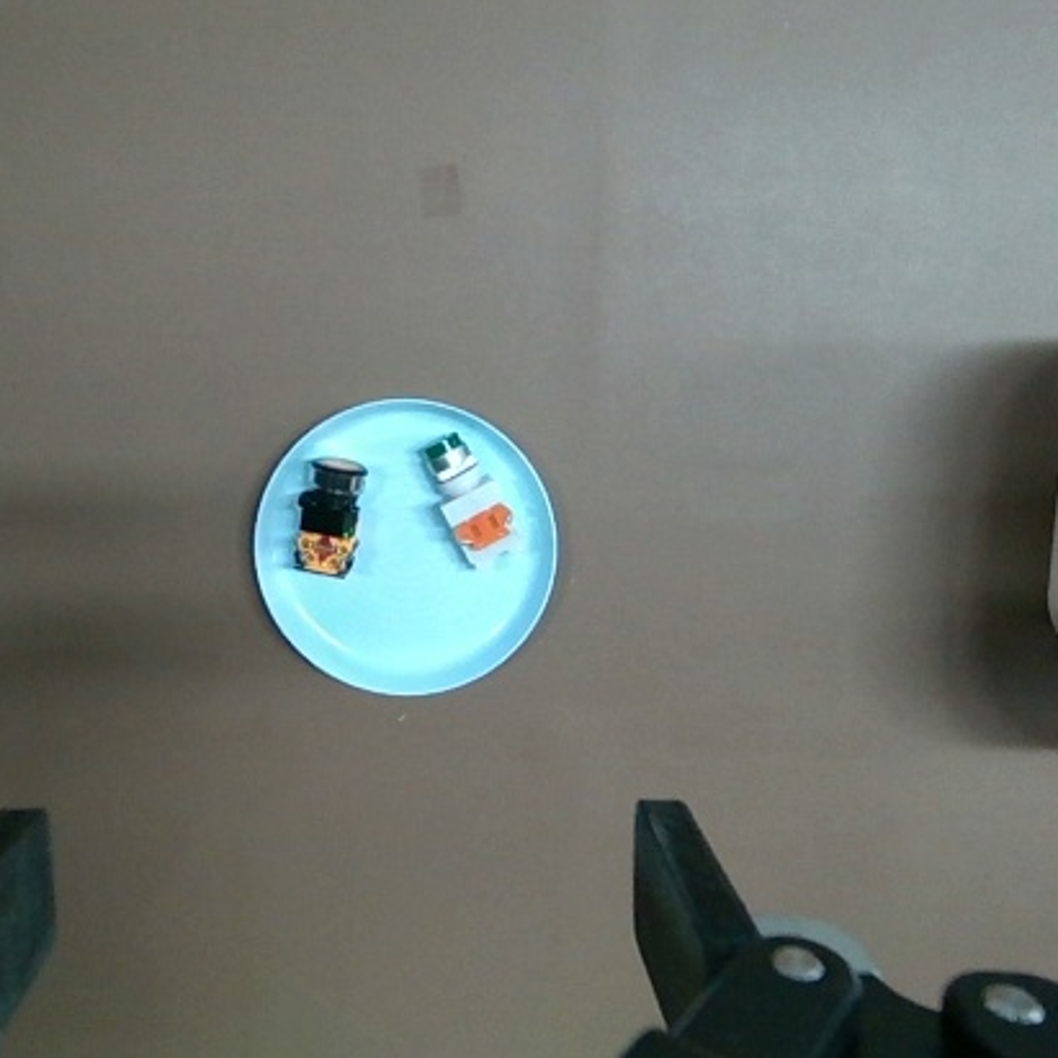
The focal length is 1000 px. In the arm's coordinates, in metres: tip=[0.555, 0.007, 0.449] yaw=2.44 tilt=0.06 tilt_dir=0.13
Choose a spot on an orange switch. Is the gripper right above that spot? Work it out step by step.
Orange switch: at (482, 523)
Spot straight below the gripper: (429, 455)
Error right in the image: about 0.030 m
Error up in the image: about -0.039 m
Image right, in the arm's axes = (cos(yaw), sin(yaw)) = (cos(2.44), sin(2.44)) = (-0.764, 0.645)
Image up, in the arm's axes = (-sin(yaw), cos(yaw)) = (-0.645, -0.764)
Move = error right * image right + error up * image up = 0.030 * (-0.764, 0.645) + (-0.039) * (-0.645, -0.764) = (0.002, 0.049) m
Target = tip + move = (0.555, 0.007) + (0.002, 0.049) = (0.557, 0.056) m
Length of the move = sqrt(0.002^2 + 0.049^2) = 0.049 m
Lined up (within 0.02 m)? 0.049 >= 0.02, so no
